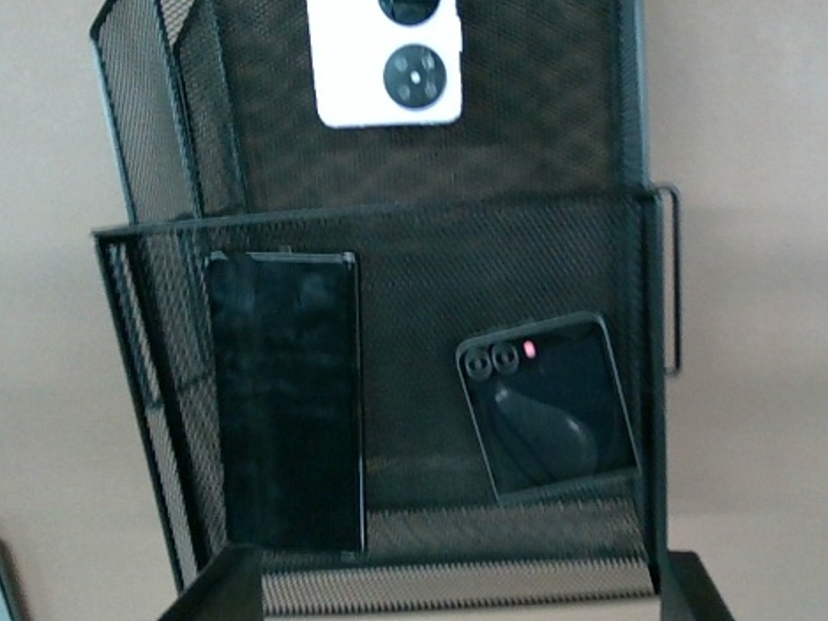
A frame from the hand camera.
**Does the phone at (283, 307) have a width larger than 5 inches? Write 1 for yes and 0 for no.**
0

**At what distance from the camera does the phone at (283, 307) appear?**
around 12.4 inches

